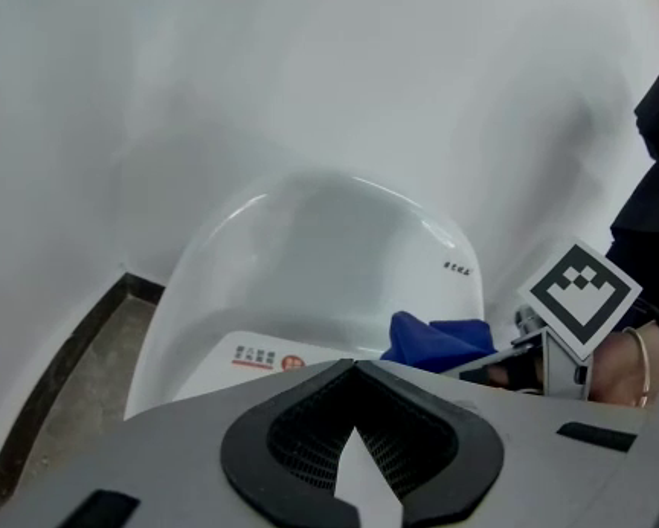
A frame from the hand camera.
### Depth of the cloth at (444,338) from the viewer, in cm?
Roughly 18.2 centimeters.

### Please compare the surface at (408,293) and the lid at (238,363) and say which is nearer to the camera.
The lid at (238,363).

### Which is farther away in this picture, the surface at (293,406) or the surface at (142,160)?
The surface at (142,160).

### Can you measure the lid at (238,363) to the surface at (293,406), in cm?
Roughly 13.8 centimeters.

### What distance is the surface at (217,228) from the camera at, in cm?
Roughly 19.1 centimeters.

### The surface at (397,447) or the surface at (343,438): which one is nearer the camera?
The surface at (397,447).

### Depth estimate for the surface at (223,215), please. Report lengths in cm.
Roughly 19.2 centimeters.

